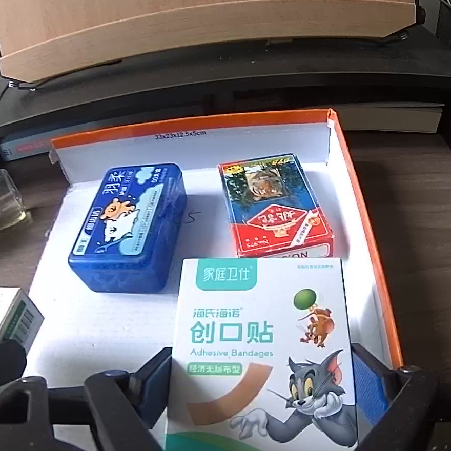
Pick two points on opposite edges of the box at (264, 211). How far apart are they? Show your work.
Real span ≈ 5.7 cm
Endpoints: (229, 219), (316, 201)
Span in the image = √((316 − 229)² + (219 − 201)²) = 89 px
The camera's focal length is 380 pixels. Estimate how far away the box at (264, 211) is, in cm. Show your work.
Depth = focal length × real span ÷ span in the image = 380 × 5.7 ÷ 89 = 24.3 cm
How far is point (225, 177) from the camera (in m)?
0.263
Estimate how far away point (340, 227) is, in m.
0.246
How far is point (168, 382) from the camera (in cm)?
12.2
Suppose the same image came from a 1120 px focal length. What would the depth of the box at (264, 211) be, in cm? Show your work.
Depth = focal length × real span ÷ span in the image = 1120 × 5.7 ÷ 89 = 71.7 cm
